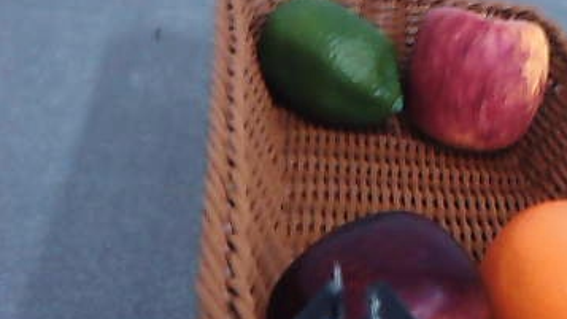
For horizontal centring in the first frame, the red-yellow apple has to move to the left.
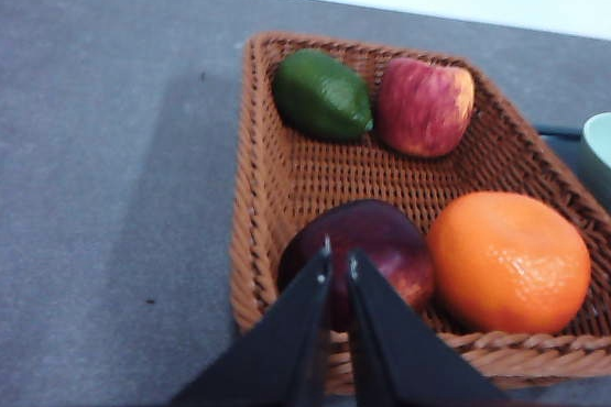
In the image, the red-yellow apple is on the right.
